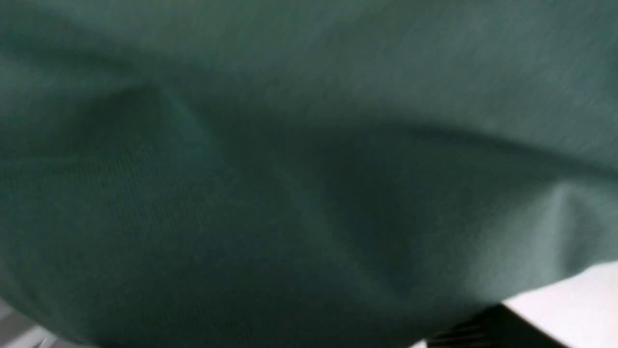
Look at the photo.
Can you tell how far pixel (509,321) is from the camera in inches?
Answer: 3.3 inches
Is pixel (524,327) less than 2 inches out from the lens?
Answer: no
how far is pixel (509,321) from pixel (524,327) in real life
Report lengths in inches.
Answer: 0.1 inches
